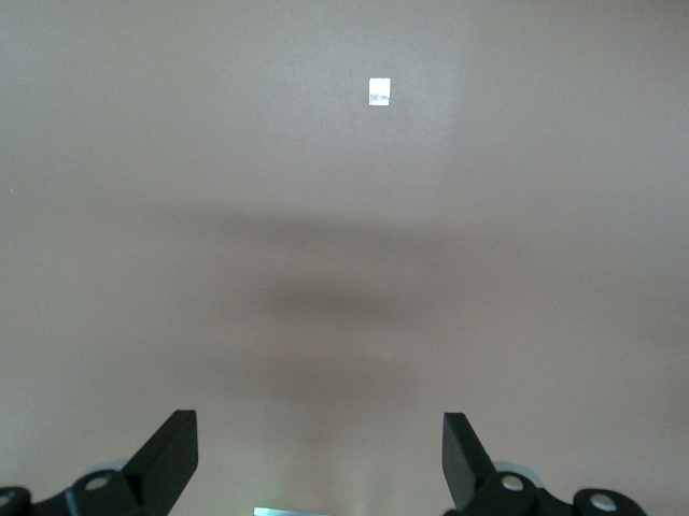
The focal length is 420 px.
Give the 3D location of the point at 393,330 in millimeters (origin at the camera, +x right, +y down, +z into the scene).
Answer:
(63, 94, 580)

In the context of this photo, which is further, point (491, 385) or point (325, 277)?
point (491, 385)

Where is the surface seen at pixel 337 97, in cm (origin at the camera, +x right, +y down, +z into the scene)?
(-1.2, -19.6, 49.3)

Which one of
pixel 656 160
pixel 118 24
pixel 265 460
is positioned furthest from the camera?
pixel 265 460

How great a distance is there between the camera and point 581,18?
46.6cm

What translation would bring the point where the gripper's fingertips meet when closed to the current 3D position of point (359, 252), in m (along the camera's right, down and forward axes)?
(0.025, -0.076, 0.384)

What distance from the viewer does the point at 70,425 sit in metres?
0.63

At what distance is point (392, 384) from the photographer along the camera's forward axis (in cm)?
60.5

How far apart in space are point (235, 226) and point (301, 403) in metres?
0.28

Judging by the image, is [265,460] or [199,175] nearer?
[199,175]

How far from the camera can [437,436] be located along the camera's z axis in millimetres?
631

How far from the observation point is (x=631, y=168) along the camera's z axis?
1.684 ft

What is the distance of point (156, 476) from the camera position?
0.12m

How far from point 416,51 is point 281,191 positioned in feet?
0.75

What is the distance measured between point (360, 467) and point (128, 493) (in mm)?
611

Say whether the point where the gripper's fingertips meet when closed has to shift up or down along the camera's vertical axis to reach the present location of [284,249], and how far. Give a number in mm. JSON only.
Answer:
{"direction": "up", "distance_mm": 79}

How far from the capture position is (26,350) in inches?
23.38

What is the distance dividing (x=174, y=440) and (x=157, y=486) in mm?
14

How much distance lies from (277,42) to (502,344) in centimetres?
48.6

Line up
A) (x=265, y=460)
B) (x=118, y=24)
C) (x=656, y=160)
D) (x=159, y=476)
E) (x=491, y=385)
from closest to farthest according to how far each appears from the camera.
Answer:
(x=159, y=476)
(x=118, y=24)
(x=656, y=160)
(x=491, y=385)
(x=265, y=460)

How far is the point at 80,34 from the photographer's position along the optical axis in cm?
47.5

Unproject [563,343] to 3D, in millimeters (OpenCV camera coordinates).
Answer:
(304, 114, 584)

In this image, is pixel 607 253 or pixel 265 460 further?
pixel 265 460

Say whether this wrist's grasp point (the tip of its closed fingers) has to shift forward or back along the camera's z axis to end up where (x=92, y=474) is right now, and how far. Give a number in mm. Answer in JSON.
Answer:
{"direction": "back", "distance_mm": 59}

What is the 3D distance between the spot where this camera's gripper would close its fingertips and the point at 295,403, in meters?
0.48

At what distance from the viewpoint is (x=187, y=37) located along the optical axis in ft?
1.56

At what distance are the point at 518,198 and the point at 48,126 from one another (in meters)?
0.59
